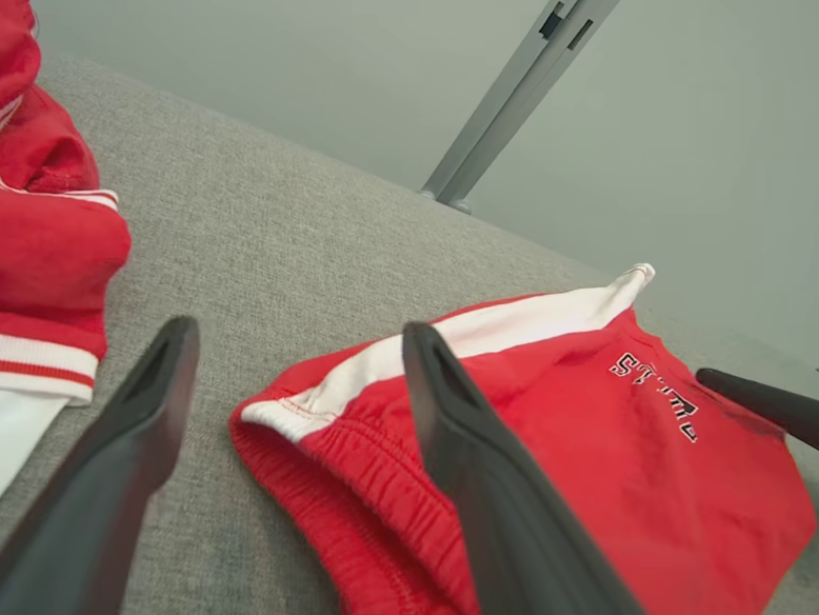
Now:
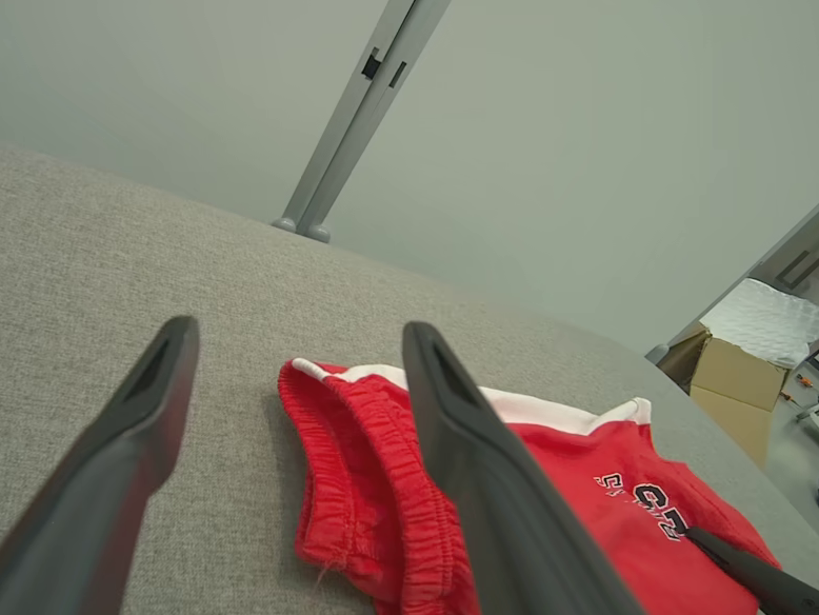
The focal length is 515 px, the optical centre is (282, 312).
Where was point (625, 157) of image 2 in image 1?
out of view
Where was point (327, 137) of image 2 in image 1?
[486, 103]
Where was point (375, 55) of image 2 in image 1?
[558, 11]
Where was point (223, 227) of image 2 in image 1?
[400, 202]
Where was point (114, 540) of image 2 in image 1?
on the gripper
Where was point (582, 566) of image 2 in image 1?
on the gripper
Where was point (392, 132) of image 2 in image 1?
[561, 100]
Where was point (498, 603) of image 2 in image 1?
on the gripper
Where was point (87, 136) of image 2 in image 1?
[233, 92]
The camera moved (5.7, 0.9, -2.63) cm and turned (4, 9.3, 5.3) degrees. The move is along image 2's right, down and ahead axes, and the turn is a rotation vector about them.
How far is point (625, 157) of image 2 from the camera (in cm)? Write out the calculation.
Match in image 1: out of view, so can't triangulate
Depth by eye ≈ 74.3 cm
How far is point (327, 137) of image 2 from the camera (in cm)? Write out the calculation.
Match in image 1: (486, 103)
Lens distortion: small
Without the rotation = (486, 103) rotated by (-4, -9.3, -5.3) degrees = (374, 139)
Shift in x = 374 - 327 = 47 px
Pixels from centre = 374 - 282 = 92 px
Depth = (focal length · move right - pixels from centre · move ahead) / shift = (515 · 5.7 - 92 · (-2.63)) / 47 = (2935.5 - (-241.96)) / 47 = 3177.46 / 47 = 67.6 cm
